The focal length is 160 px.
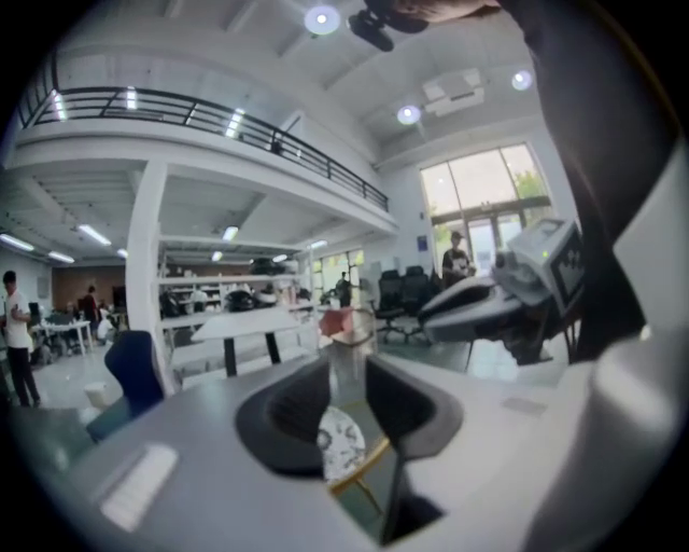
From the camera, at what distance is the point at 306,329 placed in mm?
2351

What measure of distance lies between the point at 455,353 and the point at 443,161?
5.155m

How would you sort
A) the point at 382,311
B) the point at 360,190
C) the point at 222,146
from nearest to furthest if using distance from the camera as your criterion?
1. the point at 222,146
2. the point at 382,311
3. the point at 360,190

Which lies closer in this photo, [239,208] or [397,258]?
[239,208]

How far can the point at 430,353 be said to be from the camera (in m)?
1.794

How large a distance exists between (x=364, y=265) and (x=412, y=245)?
1.590 m

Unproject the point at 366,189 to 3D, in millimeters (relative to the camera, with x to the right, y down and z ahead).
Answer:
(541, -2322, 3991)

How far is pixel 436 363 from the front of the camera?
152.9 centimetres

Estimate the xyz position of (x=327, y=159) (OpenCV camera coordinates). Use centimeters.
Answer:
(-38.0, -243.0, 291.5)

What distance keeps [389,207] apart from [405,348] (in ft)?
14.065

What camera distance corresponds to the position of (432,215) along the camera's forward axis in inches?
165.27

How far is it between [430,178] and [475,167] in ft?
4.466

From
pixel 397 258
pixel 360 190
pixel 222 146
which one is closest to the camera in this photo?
pixel 222 146

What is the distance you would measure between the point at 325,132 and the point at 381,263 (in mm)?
3812

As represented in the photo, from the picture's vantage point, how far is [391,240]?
484.3 centimetres

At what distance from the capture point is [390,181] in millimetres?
4791

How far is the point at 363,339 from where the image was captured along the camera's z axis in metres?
1.568

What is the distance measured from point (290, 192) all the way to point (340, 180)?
1.663m

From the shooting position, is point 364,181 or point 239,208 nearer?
point 239,208

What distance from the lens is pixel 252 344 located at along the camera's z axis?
1.688m

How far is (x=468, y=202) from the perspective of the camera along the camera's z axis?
11.552ft

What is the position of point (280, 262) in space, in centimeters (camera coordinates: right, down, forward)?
(-90.1, -19.1, 212.5)

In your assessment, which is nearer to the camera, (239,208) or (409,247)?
(239,208)
